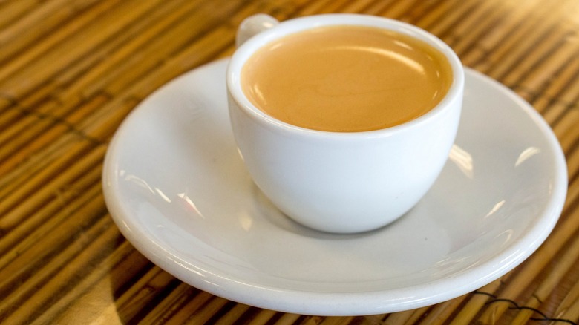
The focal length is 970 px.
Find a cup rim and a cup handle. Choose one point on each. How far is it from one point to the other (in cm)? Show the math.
Cup rim: pixel (338, 20), depth ≈ 28.9 cm
Cup handle: pixel (254, 27), depth ≈ 29.0 cm
Difference in the image plane ≈ 2.5 cm
Depth difference = 29.0 - 28.9 = 0.1 cm
Straight-line distance = √(difference in the image plane² + depth difference²) = √(2.5² + 0.1²) = 2.5 cm
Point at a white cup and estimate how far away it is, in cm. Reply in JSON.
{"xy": [340, 156], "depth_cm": 23.8}
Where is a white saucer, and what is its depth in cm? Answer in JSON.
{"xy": [315, 268], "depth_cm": 25.1}
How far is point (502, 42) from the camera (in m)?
0.353
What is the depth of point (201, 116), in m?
0.302
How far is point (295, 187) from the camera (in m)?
0.251
